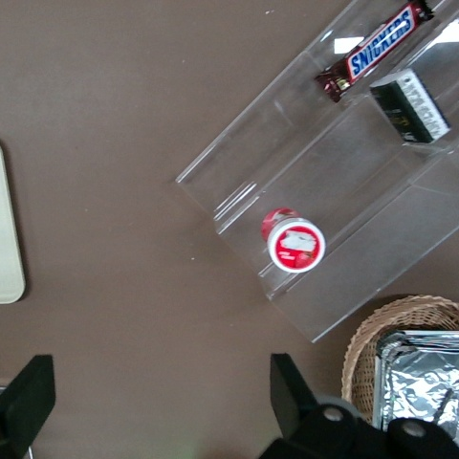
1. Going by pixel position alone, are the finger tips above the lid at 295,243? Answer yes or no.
No.
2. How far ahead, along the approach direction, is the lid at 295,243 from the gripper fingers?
Along the gripper's pointing direction, the lid at 295,243 lies ahead of the fingertips by 8 inches.
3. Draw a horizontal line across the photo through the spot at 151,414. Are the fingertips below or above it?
The fingertips appear above the spot at 151,414 in the photo.
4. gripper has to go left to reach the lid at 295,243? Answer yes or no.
no
